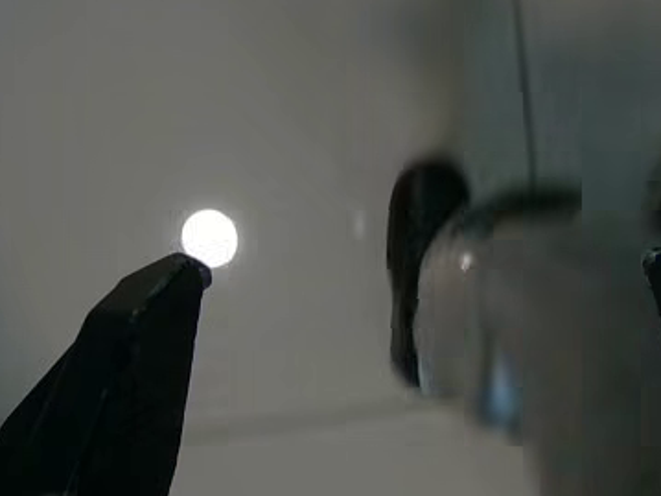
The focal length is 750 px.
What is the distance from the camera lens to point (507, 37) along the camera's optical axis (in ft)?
2.125

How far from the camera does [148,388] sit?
0.090 metres

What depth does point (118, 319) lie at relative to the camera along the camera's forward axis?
8.8cm

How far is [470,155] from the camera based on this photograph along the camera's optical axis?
664mm

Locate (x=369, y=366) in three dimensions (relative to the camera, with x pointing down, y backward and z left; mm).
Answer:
(105, -691, -36)

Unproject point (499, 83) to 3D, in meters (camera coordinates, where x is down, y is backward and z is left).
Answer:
(-0.146, -0.654, -0.152)

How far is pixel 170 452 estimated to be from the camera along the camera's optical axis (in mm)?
98

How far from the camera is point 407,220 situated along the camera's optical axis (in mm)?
652

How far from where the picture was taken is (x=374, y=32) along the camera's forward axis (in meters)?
0.638

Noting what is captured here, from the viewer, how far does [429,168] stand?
0.652 m

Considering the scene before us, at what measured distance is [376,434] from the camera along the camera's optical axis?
70.3 cm

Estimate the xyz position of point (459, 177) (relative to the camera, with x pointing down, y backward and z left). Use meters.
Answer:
(-0.062, -0.657, -0.115)
